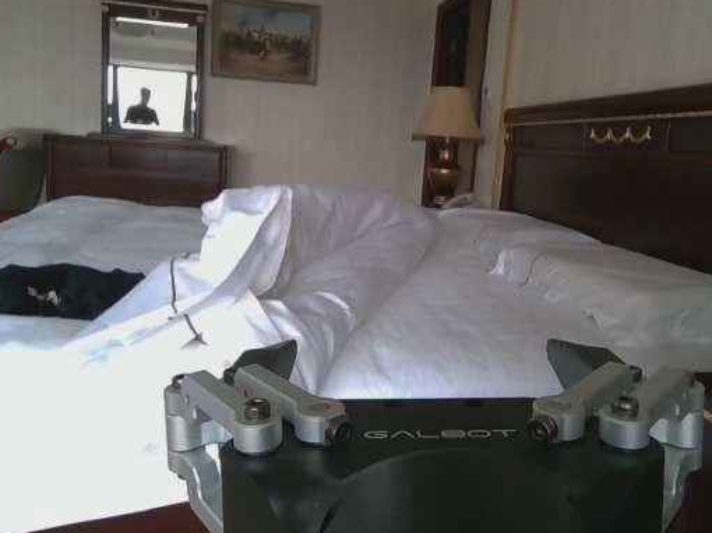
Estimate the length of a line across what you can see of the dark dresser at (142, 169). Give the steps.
Real span ≈ 114.5 cm
Opposite edges: (46, 166), (226, 173)
Apparent span = √((226 - 46)² + (173 - 166)²) = 180 px
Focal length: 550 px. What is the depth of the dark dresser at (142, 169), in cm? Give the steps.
Depth = focal length × real span / apparent span = 550 × 114.5 / 180 = 349.9 cm
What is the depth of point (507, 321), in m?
1.27
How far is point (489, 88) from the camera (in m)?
3.30
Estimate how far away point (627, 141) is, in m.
1.91
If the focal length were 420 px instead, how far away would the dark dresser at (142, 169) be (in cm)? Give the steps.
Depth = focal length × real span / apparent span = 420 × 114.5 / 180 = 267.2 cm
